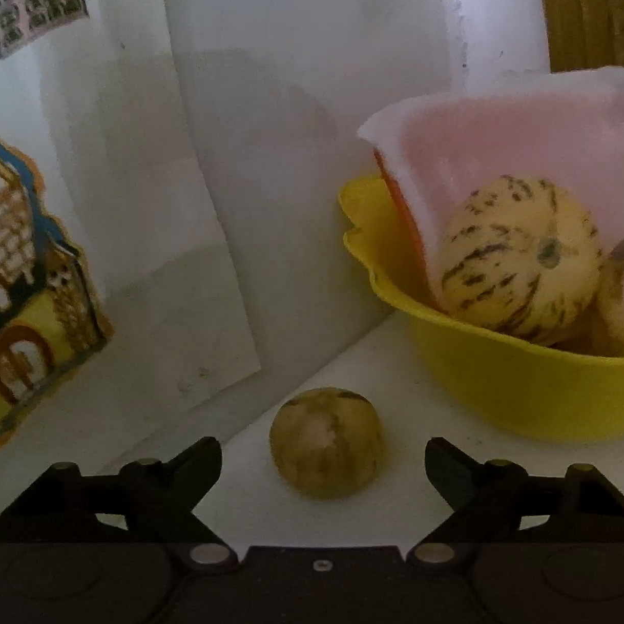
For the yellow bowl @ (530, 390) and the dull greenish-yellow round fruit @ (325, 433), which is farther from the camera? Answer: the dull greenish-yellow round fruit
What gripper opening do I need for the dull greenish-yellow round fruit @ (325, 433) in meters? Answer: 0.047 meters
